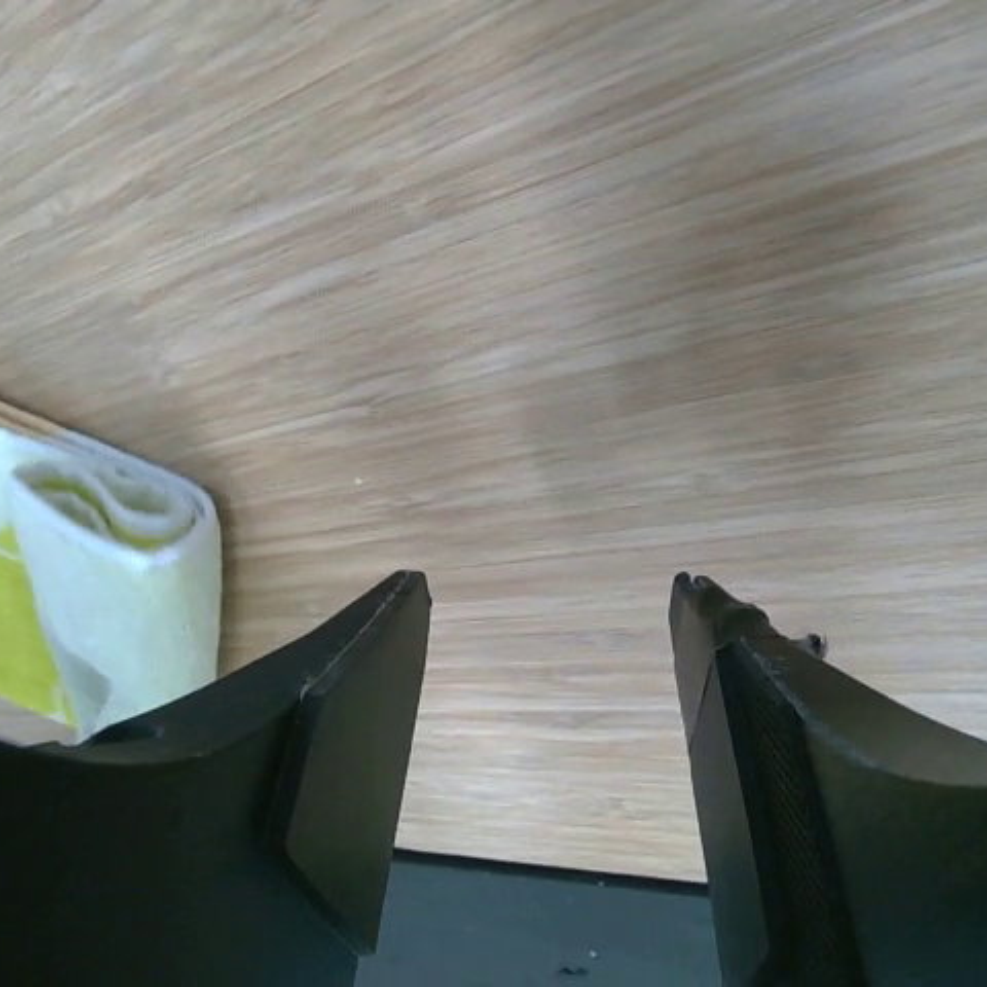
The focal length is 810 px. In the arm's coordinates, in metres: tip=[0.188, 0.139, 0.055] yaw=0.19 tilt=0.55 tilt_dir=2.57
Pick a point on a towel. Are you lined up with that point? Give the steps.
Towel: at (62, 560)
Going straight down, the gripper lands at: (630, 485)
Gap right in the image ≈ -0.162 m
Gap up in the image ≈ -0.044 m
Image right, in the arm's axes = (cos(yaw), sin(yaw)) = (cos(0.19), sin(0.19)) = (0.982, 0.189)
Image up, in the arm's axes = (-sin(yaw), cos(yaw)) = (-0.189, 0.982)
Move = gap right × image right + gap up × image up = -0.162 × (0.982, 0.189) + (-0.044) × (-0.189, 0.982) = (-0.151, -0.074) m
New position = tip + move = (0.188, 0.139) + (-0.151, -0.074) = (0.037, 0.065) m
Distance to move = √((-0.151)² + (-0.074)²) = 0.168 m
Lined up (within 0.02 m)? 0.168 ≥ 0.02, so no
